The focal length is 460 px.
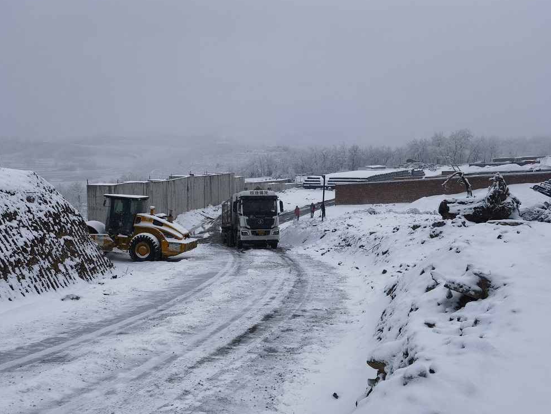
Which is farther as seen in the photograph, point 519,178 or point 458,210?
point 519,178

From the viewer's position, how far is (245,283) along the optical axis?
1385cm

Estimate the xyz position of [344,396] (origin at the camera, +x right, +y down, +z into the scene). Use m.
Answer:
(0.91, 2.51, 6.11)

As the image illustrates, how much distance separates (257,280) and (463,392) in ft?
33.6

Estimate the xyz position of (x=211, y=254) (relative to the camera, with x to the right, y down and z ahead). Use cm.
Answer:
(-303, 226, 2179)

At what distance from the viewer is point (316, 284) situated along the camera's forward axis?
14.1m

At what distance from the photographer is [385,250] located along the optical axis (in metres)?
17.2

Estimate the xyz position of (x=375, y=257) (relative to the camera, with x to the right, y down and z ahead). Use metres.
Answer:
(3.77, 1.92, 17.45)

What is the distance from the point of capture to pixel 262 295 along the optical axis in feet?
40.4

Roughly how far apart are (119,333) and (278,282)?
21.0 feet

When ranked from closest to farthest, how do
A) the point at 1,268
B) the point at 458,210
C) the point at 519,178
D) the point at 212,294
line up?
1. the point at 1,268
2. the point at 212,294
3. the point at 458,210
4. the point at 519,178

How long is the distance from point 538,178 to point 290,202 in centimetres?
2544

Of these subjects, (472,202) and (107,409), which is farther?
(472,202)

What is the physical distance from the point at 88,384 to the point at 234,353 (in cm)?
240

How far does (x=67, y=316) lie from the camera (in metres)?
9.61

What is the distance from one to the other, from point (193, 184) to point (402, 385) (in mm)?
36557

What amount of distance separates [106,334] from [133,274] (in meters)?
6.81

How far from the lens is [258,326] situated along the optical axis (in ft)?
30.8

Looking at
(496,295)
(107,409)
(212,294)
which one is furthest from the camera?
(212,294)

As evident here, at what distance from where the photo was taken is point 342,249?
69.7ft

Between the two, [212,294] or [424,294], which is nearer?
[424,294]

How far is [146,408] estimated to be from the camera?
5.59 metres

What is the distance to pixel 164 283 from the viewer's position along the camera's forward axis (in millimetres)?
13613
